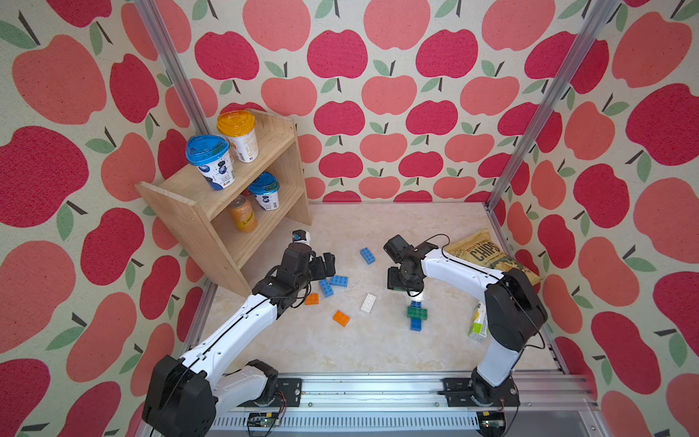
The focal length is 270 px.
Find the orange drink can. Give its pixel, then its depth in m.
(243, 215), 0.799 m
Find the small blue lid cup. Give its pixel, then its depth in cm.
(265, 187), 84.9 cm
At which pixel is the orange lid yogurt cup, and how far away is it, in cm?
(238, 125), 66.3 cm
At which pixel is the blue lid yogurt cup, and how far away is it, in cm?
(213, 158), 59.6 cm
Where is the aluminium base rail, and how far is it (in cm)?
(549, 411), 74.8 cm
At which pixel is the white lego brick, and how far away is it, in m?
(367, 306), 0.911 m
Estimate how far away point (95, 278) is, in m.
0.575
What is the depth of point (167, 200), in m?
0.592
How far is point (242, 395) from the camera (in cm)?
57.0
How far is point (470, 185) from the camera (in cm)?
120.1
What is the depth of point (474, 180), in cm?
118.2
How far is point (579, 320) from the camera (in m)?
0.778
